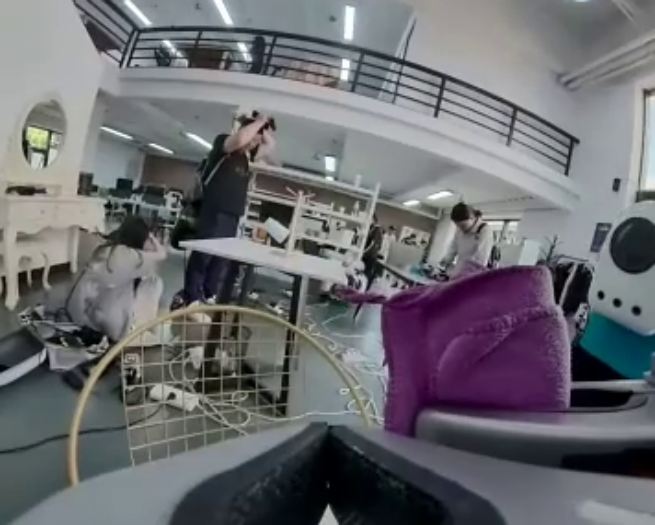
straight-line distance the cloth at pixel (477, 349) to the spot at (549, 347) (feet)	0.1
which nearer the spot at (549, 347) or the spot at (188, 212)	spot at (549, 347)
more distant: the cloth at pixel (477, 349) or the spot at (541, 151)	spot at (541, 151)
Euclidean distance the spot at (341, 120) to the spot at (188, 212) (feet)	8.5
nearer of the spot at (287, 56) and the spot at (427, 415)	spot at (427, 415)
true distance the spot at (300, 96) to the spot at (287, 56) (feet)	2.5
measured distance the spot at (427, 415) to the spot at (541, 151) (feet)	16.8
